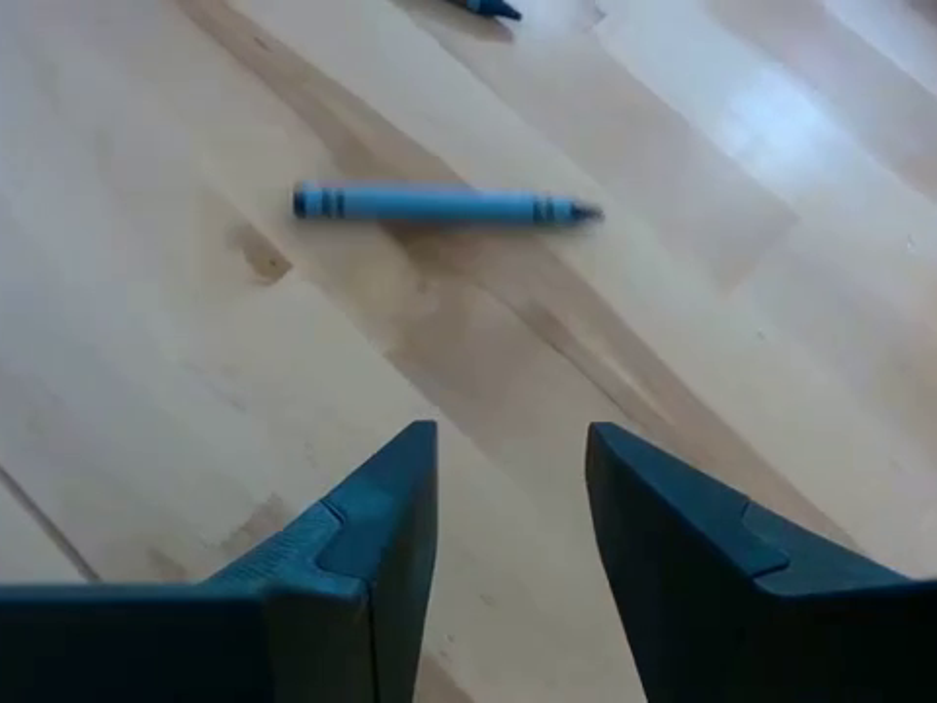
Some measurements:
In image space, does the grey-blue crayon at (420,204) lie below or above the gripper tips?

above

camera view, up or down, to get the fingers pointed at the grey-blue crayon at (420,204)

up

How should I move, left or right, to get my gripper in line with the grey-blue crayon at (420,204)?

left

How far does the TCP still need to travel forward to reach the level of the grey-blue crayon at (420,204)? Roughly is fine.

roughly 10 cm

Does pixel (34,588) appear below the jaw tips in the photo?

yes

